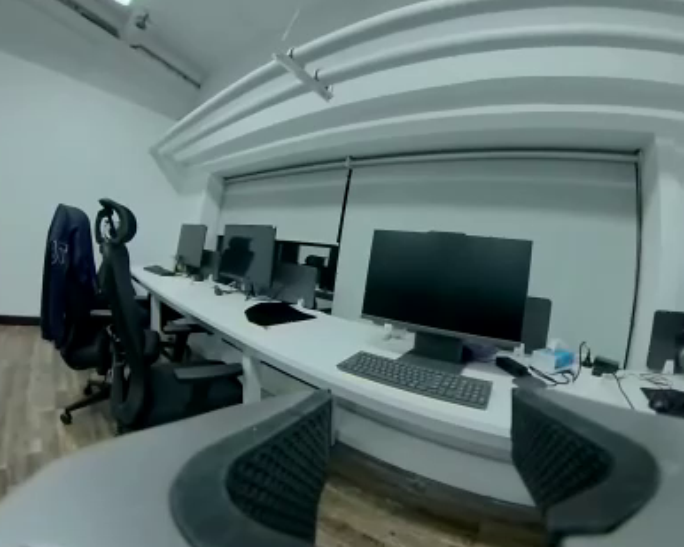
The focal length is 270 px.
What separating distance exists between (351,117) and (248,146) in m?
1.247

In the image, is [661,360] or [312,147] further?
[312,147]

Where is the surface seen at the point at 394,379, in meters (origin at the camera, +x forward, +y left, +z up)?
(0.681, -0.127, -0.284)

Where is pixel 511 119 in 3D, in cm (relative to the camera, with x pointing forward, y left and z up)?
(98.7, -76.8, 75.7)

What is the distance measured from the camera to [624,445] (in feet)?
0.100

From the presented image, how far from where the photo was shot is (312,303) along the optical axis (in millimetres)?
1606

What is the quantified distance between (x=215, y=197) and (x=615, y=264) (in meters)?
3.582

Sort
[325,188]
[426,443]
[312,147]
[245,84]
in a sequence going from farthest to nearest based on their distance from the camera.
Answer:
[325,188] > [312,147] > [245,84] > [426,443]

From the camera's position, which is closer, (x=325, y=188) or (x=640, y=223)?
(x=640, y=223)

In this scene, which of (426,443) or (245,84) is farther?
(245,84)

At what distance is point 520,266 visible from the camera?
0.663 metres

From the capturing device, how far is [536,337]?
0.861 m

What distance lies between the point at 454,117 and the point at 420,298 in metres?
1.010

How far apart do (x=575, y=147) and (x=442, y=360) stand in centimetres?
124.7

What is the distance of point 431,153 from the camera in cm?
144.5

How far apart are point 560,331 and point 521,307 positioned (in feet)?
2.134

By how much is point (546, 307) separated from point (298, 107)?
204.1 centimetres

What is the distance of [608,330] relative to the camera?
84.1 cm

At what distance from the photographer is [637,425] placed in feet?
0.109

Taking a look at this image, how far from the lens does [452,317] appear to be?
2.543 feet

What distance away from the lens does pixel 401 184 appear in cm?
159.3

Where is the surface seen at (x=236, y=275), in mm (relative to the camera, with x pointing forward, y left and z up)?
(1951, 747, -16)

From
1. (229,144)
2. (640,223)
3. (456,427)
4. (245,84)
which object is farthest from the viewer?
(229,144)
